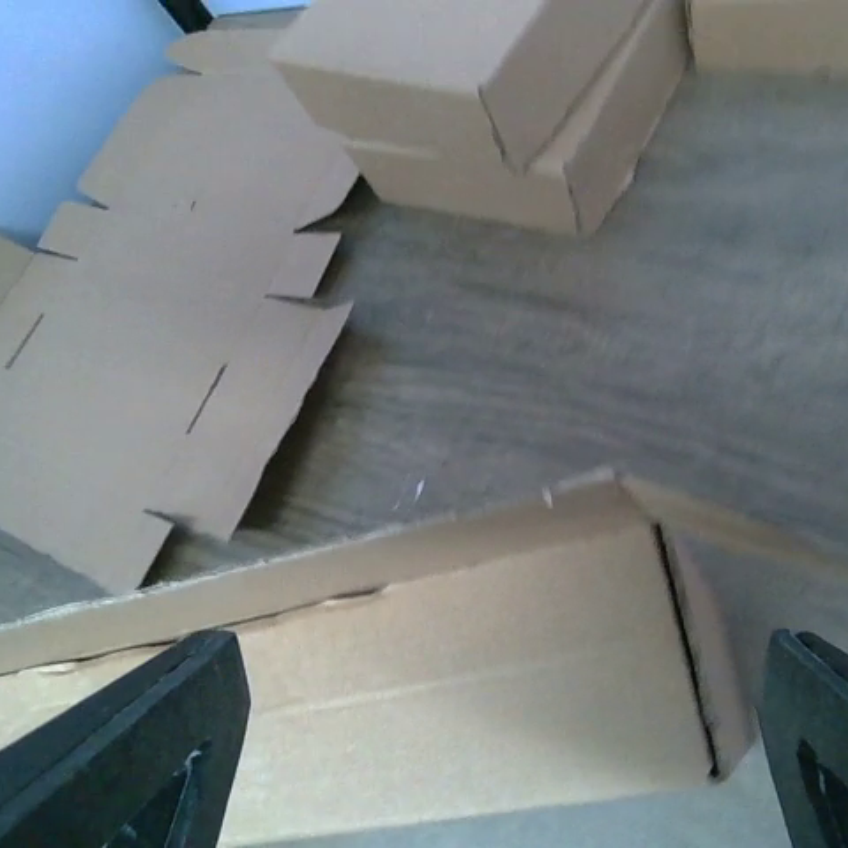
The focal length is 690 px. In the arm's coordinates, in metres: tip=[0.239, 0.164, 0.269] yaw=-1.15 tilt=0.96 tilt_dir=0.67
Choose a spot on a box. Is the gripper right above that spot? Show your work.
Box: pixel (469, 80)
Spot straight below the gripper: (610, 716)
Offset right in the image ≈ -0.061 m
Offset up in the image ≈ 0.317 m
Image right, in the arm's axes = (cos(yaw), sin(yaw)) = (cos(-1.15), sin(-1.15)) = (0.408, -0.913)
Image up, in the arm's axes = (-sin(yaw), cos(yaw)) = (0.913, 0.408)
Move = offset right × image right + offset up × image up = -0.061 × (0.408, -0.913) + 0.317 × (0.913, 0.408) = (0.265, 0.185) m
New position = tip + move = (0.239, 0.164) + (0.265, 0.185) = (0.504, 0.349) m
Length of the move = √(0.265² + 0.185²) = 0.323 m
Lined up (within 0.02 m)? 0.323 ≥ 0.02, so no
